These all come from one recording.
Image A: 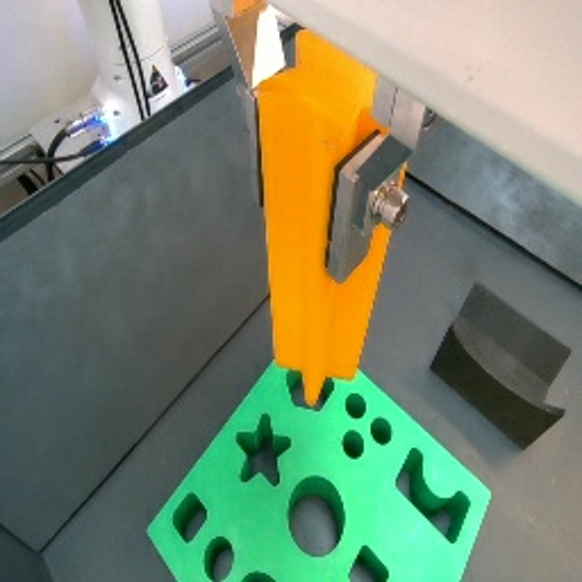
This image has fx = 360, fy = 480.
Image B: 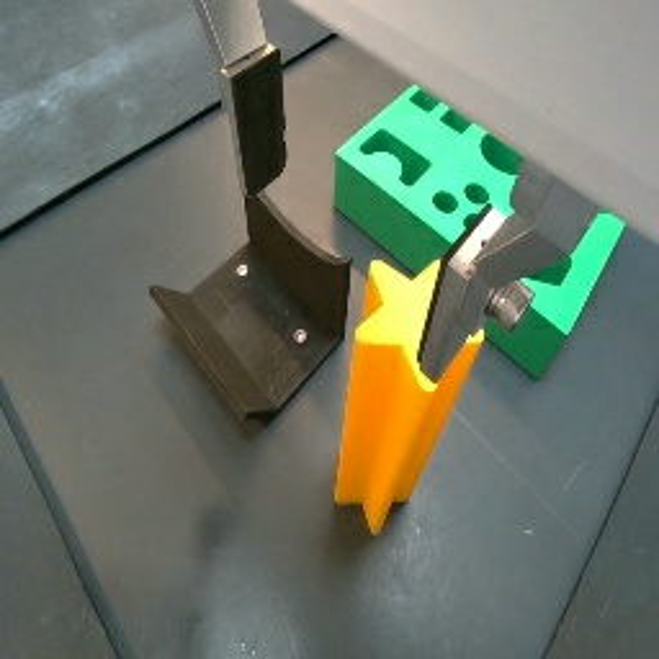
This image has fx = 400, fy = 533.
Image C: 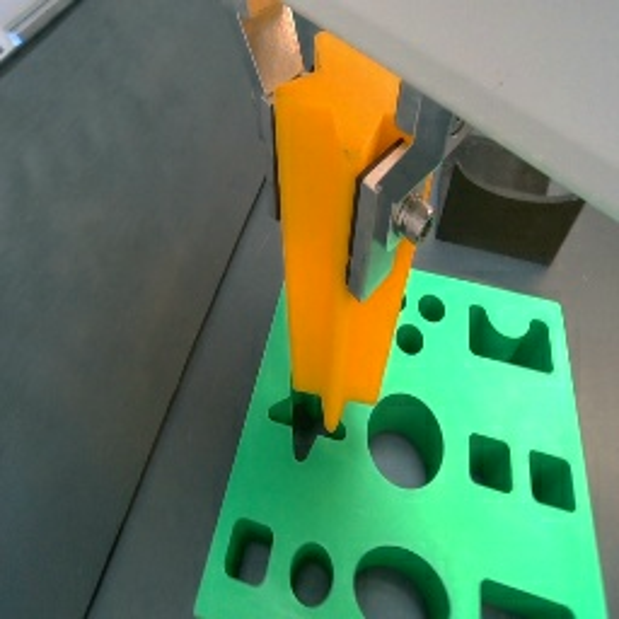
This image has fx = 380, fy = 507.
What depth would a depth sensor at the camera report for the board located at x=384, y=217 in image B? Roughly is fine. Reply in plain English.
15 inches from the camera.
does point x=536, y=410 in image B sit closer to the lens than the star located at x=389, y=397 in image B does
nope
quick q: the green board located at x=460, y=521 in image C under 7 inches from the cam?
nope
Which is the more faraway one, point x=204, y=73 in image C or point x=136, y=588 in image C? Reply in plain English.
Point x=204, y=73 in image C is the farther one.
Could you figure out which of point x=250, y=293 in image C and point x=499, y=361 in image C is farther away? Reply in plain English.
That's point x=250, y=293 in image C.
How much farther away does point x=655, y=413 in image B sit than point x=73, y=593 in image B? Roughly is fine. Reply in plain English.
It's 3 inches deeper.
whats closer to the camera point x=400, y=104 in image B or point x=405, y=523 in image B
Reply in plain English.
Point x=405, y=523 in image B is closer.
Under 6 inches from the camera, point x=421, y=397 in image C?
nope
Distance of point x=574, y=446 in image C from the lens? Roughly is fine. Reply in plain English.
About 10 inches from the camera.
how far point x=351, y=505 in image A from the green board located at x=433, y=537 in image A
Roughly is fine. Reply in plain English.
Roughly 3 inches.
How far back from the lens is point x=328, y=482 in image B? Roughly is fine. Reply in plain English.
Close to 11 inches.
